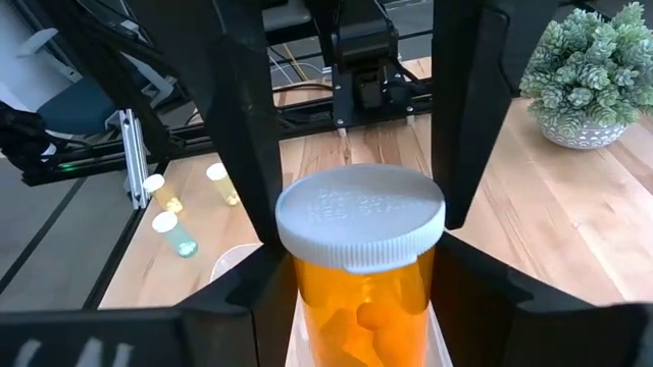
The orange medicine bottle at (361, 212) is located 1.2 inches from the end effector's fingertips.
